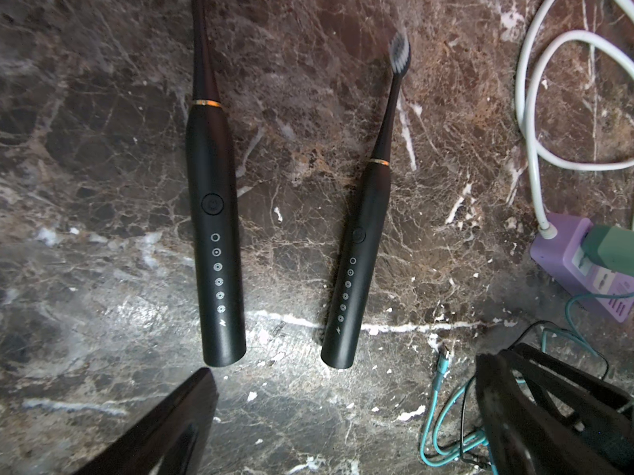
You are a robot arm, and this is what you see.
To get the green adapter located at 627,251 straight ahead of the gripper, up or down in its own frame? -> To aim directly at the green adapter located at 627,251, the end effector must shift, in its own frame, down.
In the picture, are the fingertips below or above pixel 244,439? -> The fingertips appear above pixel 244,439 in the picture.
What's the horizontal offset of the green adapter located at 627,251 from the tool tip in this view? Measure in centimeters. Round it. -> 24 centimeters to the right, roughly.
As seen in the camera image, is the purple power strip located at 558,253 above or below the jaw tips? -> In the camera image, the purple power strip located at 558,253 is above the jaw tips.
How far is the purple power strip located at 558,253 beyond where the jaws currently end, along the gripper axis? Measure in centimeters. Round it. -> Something like 15 centimeters.
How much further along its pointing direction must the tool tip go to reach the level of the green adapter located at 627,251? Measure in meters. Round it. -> About 0.13 meters along the axis.
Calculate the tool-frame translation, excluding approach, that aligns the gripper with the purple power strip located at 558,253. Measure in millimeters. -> You'd move 203 millimeters to the right and 43 millimeters down.
